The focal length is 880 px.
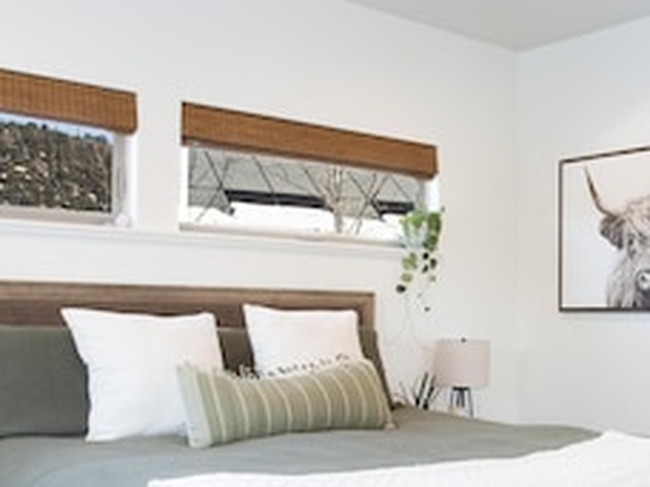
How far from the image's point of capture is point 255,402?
295 cm

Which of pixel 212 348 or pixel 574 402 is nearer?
pixel 212 348

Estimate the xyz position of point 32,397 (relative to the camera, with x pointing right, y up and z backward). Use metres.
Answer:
(-0.98, -0.54, -3.14)

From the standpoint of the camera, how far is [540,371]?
15.9ft

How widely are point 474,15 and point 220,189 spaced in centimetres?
157

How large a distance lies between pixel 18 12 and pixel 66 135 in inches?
18.6

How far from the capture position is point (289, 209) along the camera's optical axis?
4389 millimetres

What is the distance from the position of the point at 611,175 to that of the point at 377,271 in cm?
132

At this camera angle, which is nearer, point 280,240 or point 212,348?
point 212,348

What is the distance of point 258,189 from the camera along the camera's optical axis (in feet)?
14.1

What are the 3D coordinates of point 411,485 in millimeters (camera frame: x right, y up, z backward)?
(200, -554, -1949)

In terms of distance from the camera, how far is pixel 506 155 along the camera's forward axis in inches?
199

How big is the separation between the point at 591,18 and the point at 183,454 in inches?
124

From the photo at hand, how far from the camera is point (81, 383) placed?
3.22 meters

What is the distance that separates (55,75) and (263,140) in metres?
0.91

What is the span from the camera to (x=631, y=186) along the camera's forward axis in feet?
14.4

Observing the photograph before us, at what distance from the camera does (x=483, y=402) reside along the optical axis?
486 cm

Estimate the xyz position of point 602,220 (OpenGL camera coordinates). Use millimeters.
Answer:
(1471, 116, -4531)

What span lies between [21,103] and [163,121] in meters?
0.57

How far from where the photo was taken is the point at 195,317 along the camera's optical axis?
348 cm
